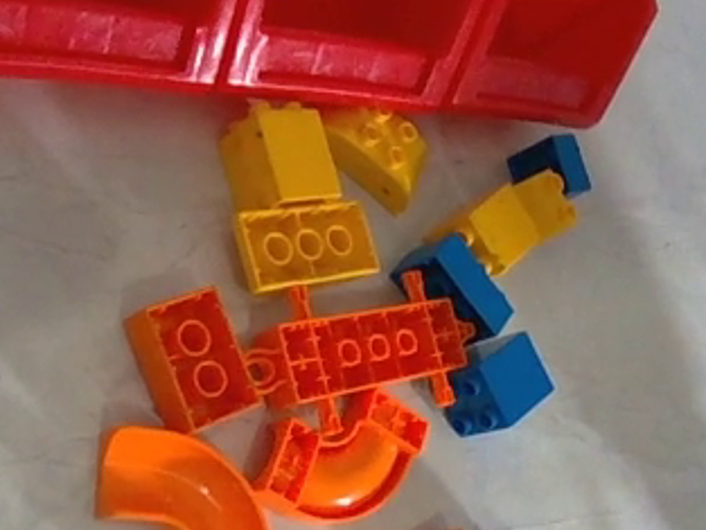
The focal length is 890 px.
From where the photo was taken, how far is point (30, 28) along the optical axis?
11.49 inches

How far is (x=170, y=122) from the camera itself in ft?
1.200

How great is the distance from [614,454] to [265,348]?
0.231 metres

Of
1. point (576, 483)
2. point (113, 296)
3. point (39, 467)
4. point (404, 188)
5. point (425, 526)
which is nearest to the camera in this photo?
point (39, 467)

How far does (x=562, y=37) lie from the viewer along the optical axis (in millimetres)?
505

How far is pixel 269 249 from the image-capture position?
0.359 m

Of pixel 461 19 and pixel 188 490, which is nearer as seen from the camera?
pixel 188 490

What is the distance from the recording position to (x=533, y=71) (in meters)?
0.455

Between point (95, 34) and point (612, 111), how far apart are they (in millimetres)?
364

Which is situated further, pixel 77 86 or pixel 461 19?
pixel 461 19

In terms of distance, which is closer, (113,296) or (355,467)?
(113,296)

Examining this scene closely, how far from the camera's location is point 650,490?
0.490 m

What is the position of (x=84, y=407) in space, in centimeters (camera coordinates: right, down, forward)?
(-9.6, 5.0, 30.6)

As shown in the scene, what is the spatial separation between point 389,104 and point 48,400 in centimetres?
20.3

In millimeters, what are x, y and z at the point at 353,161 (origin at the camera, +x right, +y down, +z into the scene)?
(-1, -46, 410)

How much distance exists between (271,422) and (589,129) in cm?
30.4

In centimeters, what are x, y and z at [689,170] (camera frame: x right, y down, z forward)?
(22.1, -6.1, 61.3)

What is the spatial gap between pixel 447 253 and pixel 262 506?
0.457 feet

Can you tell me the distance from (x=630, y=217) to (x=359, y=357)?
0.858ft

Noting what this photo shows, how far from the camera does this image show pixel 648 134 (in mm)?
593

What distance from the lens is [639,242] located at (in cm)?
55.1

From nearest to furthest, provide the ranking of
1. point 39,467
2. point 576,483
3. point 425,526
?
point 39,467 → point 425,526 → point 576,483

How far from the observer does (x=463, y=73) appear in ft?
1.368
